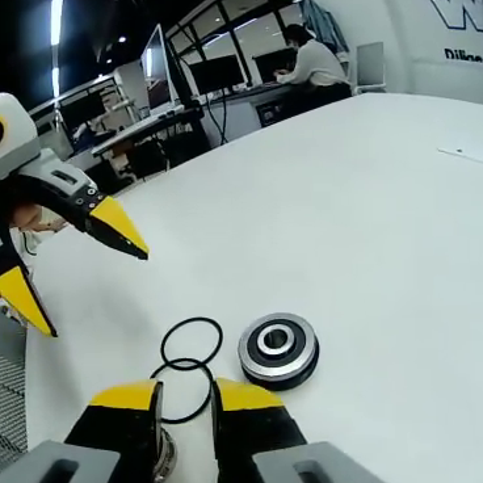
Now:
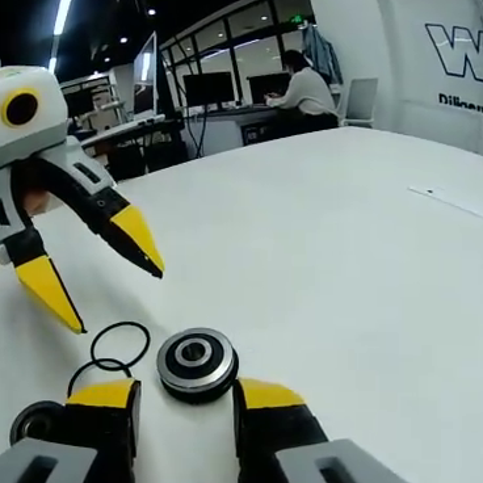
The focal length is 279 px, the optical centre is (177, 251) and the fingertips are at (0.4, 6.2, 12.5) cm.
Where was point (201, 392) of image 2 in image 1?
[287, 379]
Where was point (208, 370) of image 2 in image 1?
[292, 356]
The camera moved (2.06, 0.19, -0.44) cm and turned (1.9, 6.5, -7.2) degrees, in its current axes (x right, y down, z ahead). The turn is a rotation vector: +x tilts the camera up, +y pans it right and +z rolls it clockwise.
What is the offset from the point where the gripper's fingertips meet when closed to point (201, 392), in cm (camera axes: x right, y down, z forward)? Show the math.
In image 1: (287, 379)
Lens distortion: too large to triangulate
Depth ≈ 12.6 cm
Right of the camera ≈ 1.2 cm
Down from the camera ≈ 7.0 cm
From the fingertips = (right, down, depth) − fingertips = (1.2, 7.0, 12.6) − (0.4, 6.2, 12.5) = (0.8, 0.8, 0.1) cm
Would the fingertips close on that exact spot? yes
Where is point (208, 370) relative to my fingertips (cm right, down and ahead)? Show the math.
In image 1: (292, 356)
Lens distortion: too large to triangulate
Depth ≈ 13.1 cm
Right of the camera ≈ 1.5 cm
Down from the camera ≈ 6.0 cm
From the fingertips = (right, down, depth) − fingertips = (1.5, 6.0, 13.1) − (0.4, 6.2, 12.5) = (1.1, -0.2, 0.6) cm
Would the fingertips close on that exact spot? maybe
